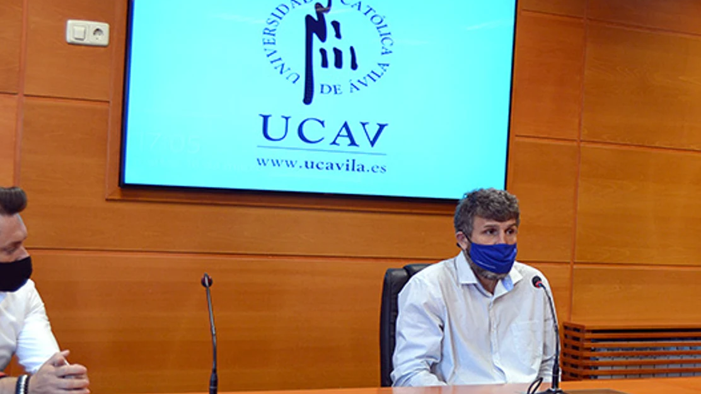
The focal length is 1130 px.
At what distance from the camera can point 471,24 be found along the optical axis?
16.3ft

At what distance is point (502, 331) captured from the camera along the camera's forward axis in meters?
3.55

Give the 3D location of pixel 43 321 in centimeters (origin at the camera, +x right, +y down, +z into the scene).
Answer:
(-79, 32, 297)

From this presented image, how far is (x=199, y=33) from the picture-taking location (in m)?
4.50

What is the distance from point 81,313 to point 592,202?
241 centimetres

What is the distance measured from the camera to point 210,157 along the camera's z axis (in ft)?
14.9

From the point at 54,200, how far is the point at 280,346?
43.0 inches

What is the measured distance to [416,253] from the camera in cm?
497

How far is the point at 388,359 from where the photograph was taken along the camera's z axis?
3476mm

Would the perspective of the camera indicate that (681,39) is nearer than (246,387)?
No

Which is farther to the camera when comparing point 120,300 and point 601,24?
point 601,24

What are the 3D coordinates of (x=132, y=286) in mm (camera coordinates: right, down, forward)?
(-852, 349, 4486)

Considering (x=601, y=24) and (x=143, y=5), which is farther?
(x=601, y=24)

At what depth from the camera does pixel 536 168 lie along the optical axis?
17.0ft

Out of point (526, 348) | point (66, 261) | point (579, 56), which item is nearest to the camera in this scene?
point (526, 348)

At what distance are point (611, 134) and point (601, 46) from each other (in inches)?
16.7

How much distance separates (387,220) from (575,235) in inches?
39.1

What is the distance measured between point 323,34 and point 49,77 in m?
1.11

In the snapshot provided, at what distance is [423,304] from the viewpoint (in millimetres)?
3404

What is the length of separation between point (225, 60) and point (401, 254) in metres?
1.14

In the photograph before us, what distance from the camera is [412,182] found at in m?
4.90

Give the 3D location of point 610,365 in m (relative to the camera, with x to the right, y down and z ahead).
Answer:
(1.20, 0.78, 5.16)

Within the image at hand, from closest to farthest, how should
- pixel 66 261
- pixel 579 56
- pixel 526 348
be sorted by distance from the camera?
1. pixel 526 348
2. pixel 66 261
3. pixel 579 56
